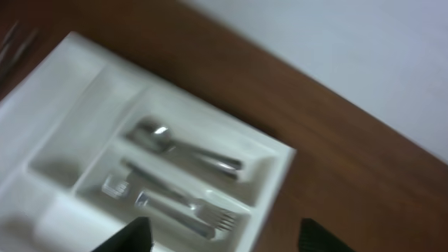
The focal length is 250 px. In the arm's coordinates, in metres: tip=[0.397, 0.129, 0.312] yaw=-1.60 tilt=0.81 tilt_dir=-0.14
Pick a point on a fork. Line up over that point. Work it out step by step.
Fork: pixel (210, 213)
Going straight down, the gripper lands at: (198, 234)
Offset right in the image ~ 0.017 m
Offset up in the image ~ 0.034 m
Image right, in the arm's axes = (cos(yaw), sin(yaw)) = (cos(-1.60), sin(-1.60)) = (-0.029, -1.000)
Image up, in the arm's axes = (-sin(yaw), cos(yaw)) = (1.000, -0.029)
Move = offset right * image right + offset up * image up = 0.017 * (-0.029, -1.000) + 0.034 * (1.000, -0.029) = (0.034, -0.018) m
Target = tip + move = (0.397, 0.129) + (0.034, -0.018) = (0.431, 0.111) m
Length of the move = sqrt(0.034**2 + (-0.018)**2) = 0.038 m
Lined up already (within 0.02 m)? 0.038 >= 0.02, so no
